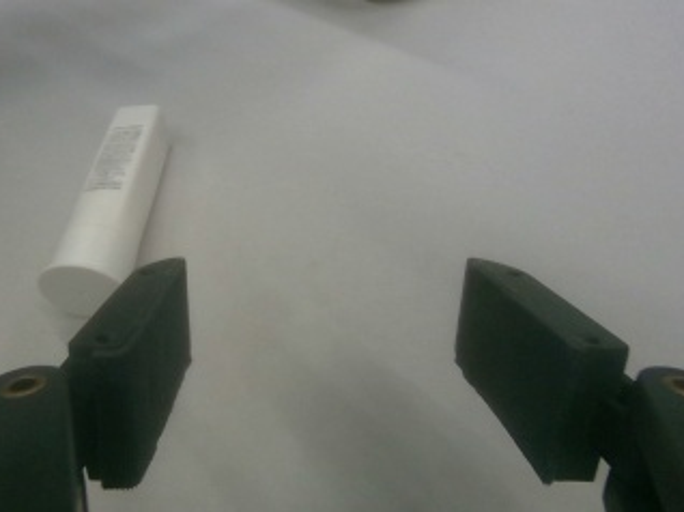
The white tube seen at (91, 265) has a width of 2 centimetres.
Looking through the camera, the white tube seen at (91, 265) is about 14 centimetres away.
